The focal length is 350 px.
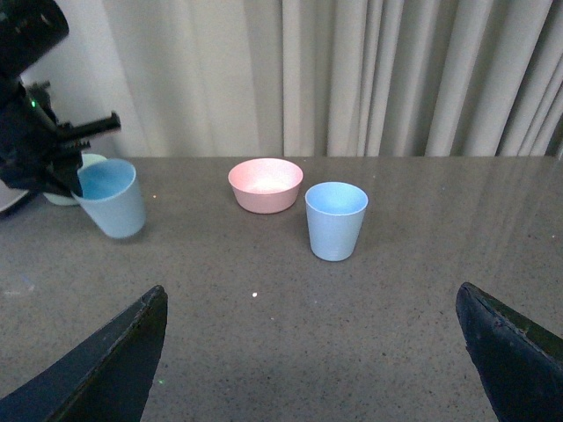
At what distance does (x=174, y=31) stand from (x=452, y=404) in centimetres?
67.7

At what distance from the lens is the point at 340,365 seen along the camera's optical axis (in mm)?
337

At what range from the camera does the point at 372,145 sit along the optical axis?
724 millimetres

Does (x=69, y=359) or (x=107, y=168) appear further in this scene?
(x=107, y=168)

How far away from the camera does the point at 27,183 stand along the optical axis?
0.37m

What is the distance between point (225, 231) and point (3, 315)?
280 millimetres

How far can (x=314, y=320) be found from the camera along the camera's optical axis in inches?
15.06

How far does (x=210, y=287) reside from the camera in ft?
1.40

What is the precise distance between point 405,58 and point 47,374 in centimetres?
70.5

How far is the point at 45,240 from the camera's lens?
1.662ft

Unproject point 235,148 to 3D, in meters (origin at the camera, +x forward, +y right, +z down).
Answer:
(0.746, -0.099, -0.143)

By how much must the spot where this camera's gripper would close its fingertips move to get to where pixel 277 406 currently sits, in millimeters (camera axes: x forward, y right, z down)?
(203, -12, 145)

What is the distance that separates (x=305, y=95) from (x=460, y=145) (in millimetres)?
353

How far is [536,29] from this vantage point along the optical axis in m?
0.57

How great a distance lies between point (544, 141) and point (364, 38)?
1.433 ft

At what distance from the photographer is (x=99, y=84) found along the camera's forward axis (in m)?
0.67

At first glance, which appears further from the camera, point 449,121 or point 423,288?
point 449,121

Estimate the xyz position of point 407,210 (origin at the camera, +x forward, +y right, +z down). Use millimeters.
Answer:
(568, 204, -8)

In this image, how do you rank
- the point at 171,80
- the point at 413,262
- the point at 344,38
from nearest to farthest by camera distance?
1. the point at 413,262
2. the point at 344,38
3. the point at 171,80

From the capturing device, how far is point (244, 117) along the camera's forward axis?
0.70 metres

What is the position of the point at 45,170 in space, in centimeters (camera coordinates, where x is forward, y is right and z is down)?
(36.5, -24.9, -4.7)

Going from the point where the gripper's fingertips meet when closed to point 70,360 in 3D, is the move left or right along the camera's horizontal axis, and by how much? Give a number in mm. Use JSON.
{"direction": "left", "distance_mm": 50}

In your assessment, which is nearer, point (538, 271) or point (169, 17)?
point (538, 271)

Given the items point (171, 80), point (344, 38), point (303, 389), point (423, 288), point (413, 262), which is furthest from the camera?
point (171, 80)

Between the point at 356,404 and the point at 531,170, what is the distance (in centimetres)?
63.0

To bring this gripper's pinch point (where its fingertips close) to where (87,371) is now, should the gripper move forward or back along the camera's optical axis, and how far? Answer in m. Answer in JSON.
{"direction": "back", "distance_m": 0.034}

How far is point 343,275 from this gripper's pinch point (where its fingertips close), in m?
0.35
